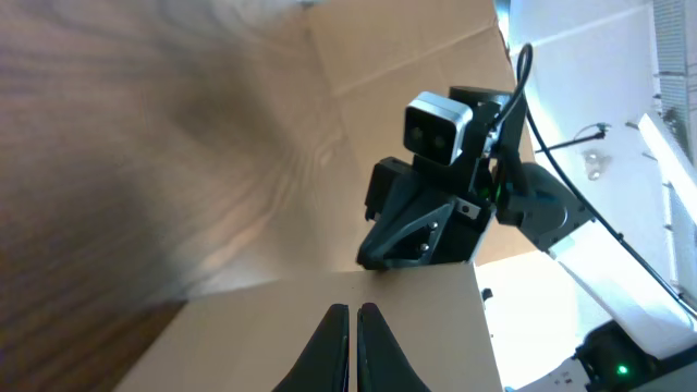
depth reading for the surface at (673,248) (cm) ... 294.8
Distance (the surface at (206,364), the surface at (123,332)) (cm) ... 7.1
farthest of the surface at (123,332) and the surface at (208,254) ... surface at (208,254)
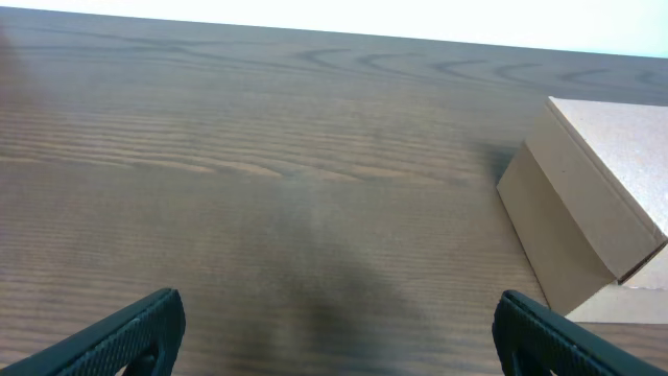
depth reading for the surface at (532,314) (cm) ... 7.8
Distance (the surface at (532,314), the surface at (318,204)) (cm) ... 23.2
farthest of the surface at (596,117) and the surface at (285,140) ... surface at (285,140)
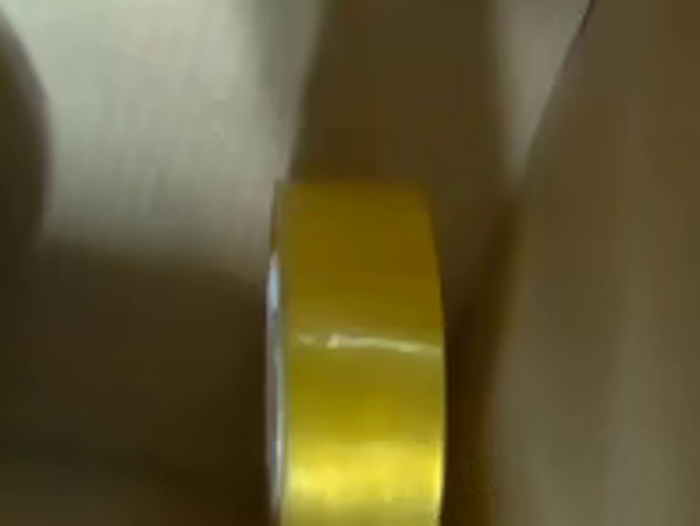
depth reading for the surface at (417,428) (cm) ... 14.1
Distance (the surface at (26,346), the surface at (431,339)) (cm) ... 7.4
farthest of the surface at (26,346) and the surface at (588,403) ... surface at (26,346)
